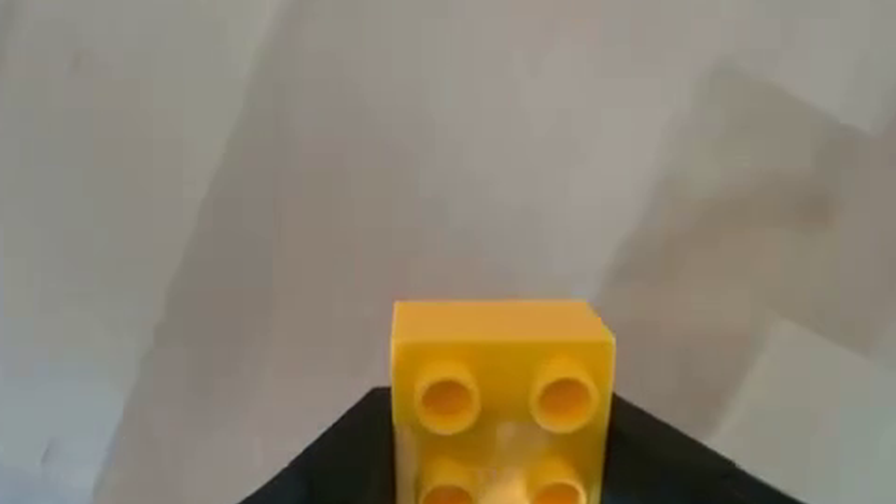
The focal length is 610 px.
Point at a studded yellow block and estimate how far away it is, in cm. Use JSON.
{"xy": [503, 363], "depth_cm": 8.4}
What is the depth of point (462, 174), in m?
0.14
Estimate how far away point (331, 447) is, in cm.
8.3
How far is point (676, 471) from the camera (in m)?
0.07
